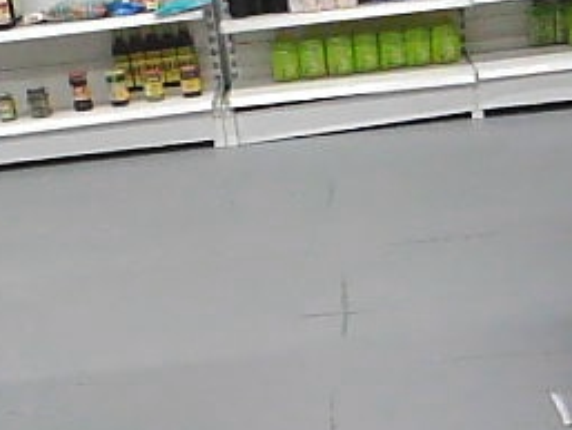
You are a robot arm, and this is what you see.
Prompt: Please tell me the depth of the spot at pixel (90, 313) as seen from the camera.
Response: approx. 2.65 m

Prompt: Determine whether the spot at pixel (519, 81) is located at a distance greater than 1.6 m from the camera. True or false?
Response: true

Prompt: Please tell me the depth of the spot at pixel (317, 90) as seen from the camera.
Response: approx. 3.92 m

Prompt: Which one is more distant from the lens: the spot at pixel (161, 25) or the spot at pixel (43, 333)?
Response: the spot at pixel (161, 25)

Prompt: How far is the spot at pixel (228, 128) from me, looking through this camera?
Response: approx. 3.91 m

